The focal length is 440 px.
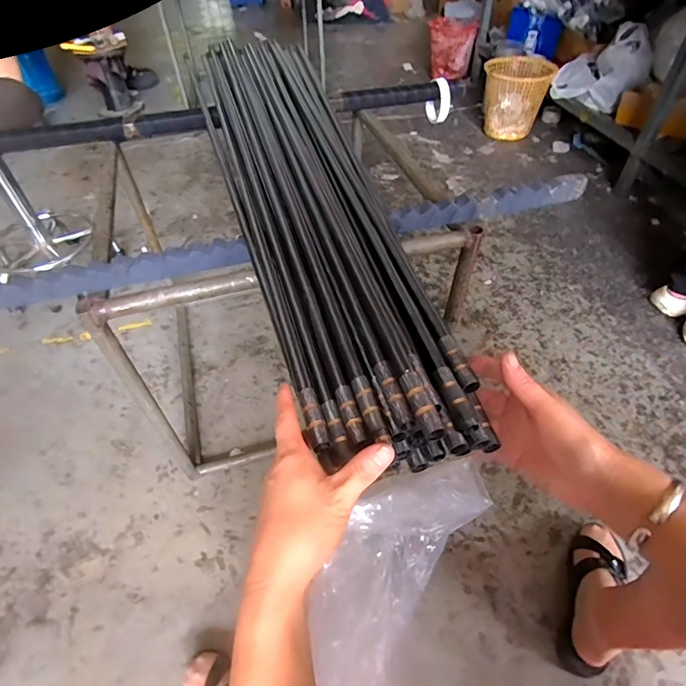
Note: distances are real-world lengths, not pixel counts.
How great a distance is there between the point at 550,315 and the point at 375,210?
0.813 metres

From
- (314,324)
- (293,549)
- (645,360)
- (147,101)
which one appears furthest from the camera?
(147,101)

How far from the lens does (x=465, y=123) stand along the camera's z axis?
2011 mm

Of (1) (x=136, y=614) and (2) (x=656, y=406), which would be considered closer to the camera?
(1) (x=136, y=614)

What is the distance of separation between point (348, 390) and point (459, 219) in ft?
1.231

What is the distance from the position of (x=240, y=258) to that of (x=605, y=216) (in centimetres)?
139.2

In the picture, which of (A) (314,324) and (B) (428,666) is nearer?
(A) (314,324)

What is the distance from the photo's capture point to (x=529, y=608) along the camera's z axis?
73.1 centimetres

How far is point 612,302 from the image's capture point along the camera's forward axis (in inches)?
47.41

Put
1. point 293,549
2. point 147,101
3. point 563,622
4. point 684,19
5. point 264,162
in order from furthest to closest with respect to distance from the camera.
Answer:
point 147,101
point 684,19
point 563,622
point 264,162
point 293,549

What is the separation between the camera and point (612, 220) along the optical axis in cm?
145.1

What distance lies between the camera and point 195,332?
1.158m

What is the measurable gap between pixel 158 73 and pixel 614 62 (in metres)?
2.195

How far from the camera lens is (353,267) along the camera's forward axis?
17.32 inches

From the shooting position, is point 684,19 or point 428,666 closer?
point 428,666

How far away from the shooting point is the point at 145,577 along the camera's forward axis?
0.774 meters

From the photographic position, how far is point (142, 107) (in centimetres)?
211.1

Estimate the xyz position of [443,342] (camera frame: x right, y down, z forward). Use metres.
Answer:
(0.091, 0.000, 0.397)

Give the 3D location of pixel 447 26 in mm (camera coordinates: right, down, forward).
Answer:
(520, -1578, 2170)

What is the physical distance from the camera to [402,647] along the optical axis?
70.6 centimetres

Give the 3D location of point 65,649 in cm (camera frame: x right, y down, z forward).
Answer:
(-45.0, 49.7, 70.5)

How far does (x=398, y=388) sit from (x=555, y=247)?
4.184 feet

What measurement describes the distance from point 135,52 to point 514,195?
2.511 meters
